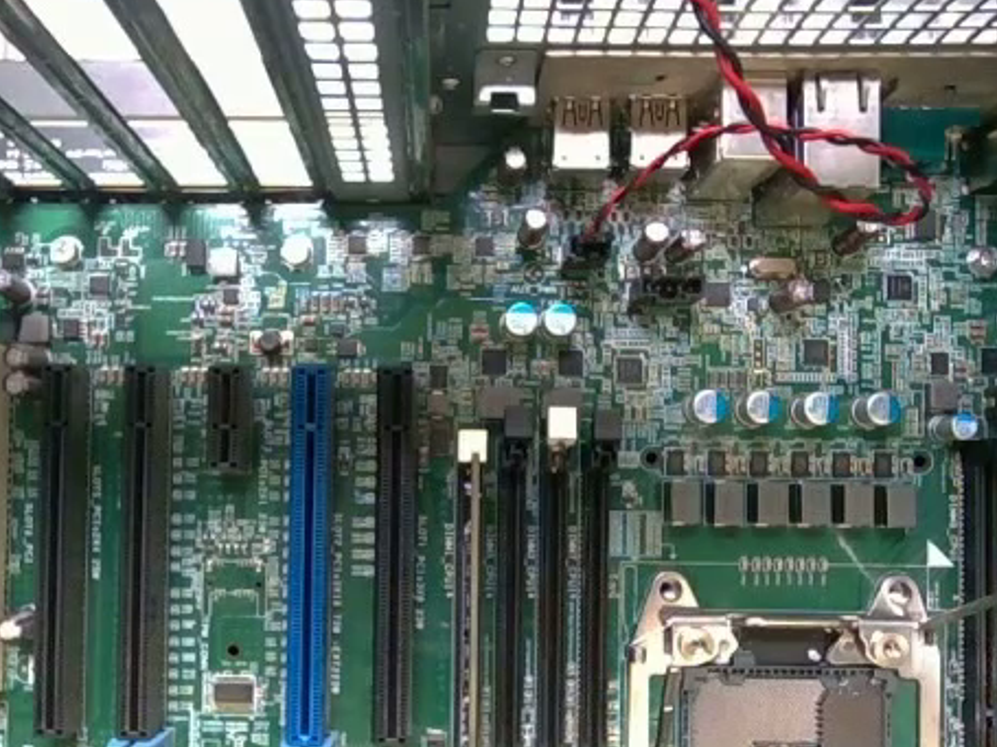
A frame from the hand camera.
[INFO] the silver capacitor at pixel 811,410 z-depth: 0.204 m
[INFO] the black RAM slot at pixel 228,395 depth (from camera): 0.205 m
